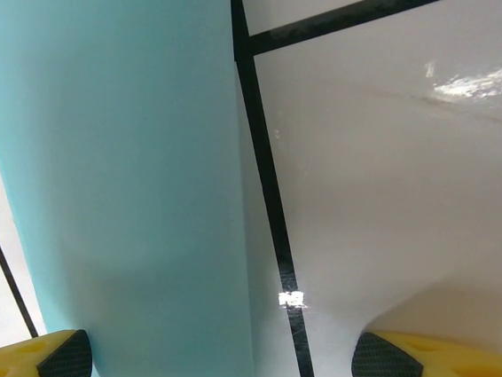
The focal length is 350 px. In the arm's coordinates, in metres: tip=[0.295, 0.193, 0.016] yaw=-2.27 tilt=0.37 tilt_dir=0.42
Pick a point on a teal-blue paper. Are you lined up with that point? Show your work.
Teal-blue paper: at (108, 97)
Where the gripper would land: (235, 331)
Gap right in the image ≈ -0.030 m
Gap up in the image ≈ 0.064 m
Image right, in the arm's axes = (cos(yaw), sin(yaw)) = (cos(-2.27), sin(-2.27)) = (-0.644, -0.765)
Image up, in the arm's axes = (-sin(yaw), cos(yaw)) = (0.765, -0.644)
Move = gap right * image right + gap up * image up = -0.030 * (-0.644, -0.765) + 0.064 * (0.765, -0.644) = (0.068, -0.018) m
Target = tip + move = (0.295, 0.193) + (0.068, -0.018) = (0.363, 0.175) m
Length of the move = sqrt(0.068^2 + (-0.018)^2) = 0.070 m
Lined up (within 0.02 m)? 0.070 >= 0.02, so no
